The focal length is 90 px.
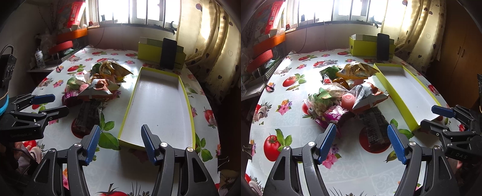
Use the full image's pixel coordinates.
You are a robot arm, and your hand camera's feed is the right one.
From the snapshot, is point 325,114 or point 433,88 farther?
point 433,88

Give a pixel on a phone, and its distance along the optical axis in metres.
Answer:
[383,46], 0.446 metres

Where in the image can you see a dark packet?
[374, 126]

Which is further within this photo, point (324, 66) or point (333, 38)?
point (333, 38)

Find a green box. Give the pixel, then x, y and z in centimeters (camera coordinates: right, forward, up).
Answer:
(362,46), at (1.3, 44.9, 30.0)

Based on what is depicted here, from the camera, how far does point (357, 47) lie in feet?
1.47

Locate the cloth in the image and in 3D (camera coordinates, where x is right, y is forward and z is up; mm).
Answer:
(285, 114), at (-195, 182, -35)

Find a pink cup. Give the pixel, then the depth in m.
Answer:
[348, 100], 0.188 m

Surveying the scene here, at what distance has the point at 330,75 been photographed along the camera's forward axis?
281mm

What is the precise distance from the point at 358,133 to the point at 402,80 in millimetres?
280

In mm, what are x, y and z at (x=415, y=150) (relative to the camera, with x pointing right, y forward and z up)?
(47, 61, -42)

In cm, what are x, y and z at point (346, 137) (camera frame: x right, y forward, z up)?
(-2.9, 17.4, -7.1)

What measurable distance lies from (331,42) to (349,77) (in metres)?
0.58

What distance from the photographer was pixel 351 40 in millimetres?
477

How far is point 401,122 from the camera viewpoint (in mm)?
211

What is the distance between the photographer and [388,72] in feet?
1.21

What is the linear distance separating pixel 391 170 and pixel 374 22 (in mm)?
905

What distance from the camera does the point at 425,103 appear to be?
26.7cm

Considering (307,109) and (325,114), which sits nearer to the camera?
(325,114)

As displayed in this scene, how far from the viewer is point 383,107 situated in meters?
0.24

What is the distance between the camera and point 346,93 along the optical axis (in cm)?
20.2

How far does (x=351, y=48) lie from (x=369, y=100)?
43.6 centimetres
